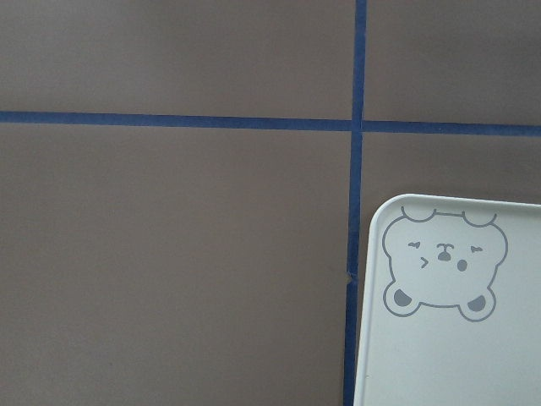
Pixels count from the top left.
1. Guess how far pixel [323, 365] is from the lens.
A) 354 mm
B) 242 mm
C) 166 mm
A
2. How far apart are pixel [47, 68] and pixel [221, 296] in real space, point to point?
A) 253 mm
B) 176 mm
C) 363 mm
A
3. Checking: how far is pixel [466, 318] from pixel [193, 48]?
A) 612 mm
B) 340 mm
B
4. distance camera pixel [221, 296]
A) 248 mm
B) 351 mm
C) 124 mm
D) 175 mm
B
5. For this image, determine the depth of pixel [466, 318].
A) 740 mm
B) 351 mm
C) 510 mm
B
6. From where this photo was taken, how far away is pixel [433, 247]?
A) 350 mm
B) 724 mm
A
